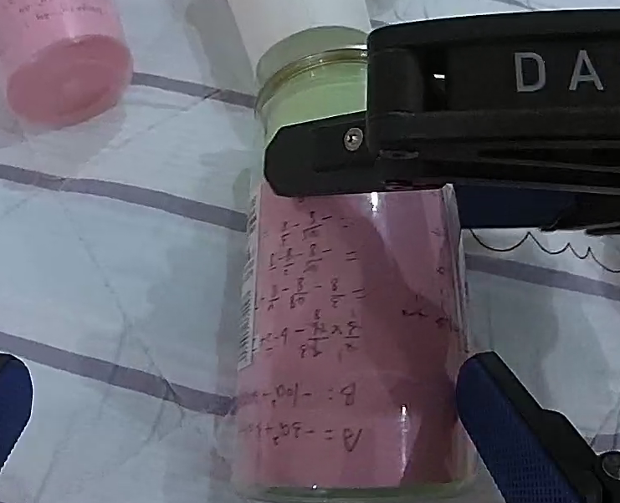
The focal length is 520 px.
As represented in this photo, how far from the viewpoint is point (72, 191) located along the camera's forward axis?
18.6 cm

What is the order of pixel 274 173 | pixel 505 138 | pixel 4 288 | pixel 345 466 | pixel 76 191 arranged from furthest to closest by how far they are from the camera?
pixel 76 191, pixel 4 288, pixel 274 173, pixel 345 466, pixel 505 138

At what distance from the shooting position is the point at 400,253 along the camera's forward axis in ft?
0.416

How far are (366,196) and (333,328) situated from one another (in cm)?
3.4

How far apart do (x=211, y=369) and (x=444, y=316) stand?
0.266 feet

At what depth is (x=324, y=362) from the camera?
119 mm

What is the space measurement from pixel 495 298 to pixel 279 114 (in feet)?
0.358

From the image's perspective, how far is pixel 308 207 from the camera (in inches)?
5.28

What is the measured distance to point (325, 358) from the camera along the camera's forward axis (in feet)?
0.391

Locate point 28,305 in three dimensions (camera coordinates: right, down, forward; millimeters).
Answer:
(-100, 21, 165)

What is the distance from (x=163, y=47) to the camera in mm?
223

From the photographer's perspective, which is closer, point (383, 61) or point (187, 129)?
point (383, 61)

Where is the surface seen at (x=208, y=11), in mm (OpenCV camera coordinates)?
(-49, -122, 237)

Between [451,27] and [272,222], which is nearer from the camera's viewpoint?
[451,27]

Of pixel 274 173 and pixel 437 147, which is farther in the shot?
pixel 274 173

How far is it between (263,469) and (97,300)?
9.1cm

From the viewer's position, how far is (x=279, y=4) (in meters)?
0.183

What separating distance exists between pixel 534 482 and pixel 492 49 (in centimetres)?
7.3

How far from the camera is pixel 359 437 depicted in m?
0.110

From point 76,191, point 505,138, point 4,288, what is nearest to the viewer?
point 505,138

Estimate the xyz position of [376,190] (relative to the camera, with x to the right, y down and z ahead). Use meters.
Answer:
(0.015, -0.014, 0.117)

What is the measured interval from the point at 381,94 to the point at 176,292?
122mm

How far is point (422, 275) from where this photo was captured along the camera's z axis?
0.417ft
